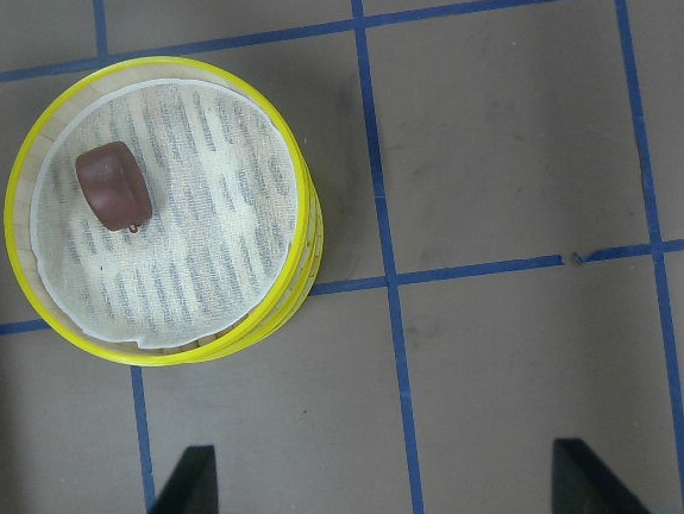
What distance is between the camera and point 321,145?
1.647ft

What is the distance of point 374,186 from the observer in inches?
19.69

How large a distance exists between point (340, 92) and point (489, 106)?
13.5 centimetres

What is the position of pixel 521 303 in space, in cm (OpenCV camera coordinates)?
(16.1, 4.2, 49.4)

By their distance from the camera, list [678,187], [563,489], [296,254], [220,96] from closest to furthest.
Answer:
1. [563,489]
2. [296,254]
3. [220,96]
4. [678,187]

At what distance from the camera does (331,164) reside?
502mm

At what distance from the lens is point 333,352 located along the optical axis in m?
0.50

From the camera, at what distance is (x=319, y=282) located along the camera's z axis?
19.81 inches

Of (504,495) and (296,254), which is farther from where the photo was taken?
(504,495)

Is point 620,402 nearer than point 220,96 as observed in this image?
No

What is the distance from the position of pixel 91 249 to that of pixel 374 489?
1.049 ft

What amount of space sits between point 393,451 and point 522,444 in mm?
116

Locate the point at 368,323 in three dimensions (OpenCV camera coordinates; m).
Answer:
(0.024, 0.060, 0.501)

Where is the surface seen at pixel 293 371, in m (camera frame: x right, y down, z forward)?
(-0.045, 0.105, 0.505)

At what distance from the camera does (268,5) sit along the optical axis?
504 mm

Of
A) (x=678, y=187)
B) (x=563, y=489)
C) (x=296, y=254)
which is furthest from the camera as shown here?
(x=678, y=187)

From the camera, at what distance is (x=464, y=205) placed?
49.6cm

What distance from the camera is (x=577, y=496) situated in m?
0.13

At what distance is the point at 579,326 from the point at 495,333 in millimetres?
75

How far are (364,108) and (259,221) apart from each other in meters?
0.16

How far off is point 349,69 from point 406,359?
0.27m

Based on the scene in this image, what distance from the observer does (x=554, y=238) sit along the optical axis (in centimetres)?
49.2
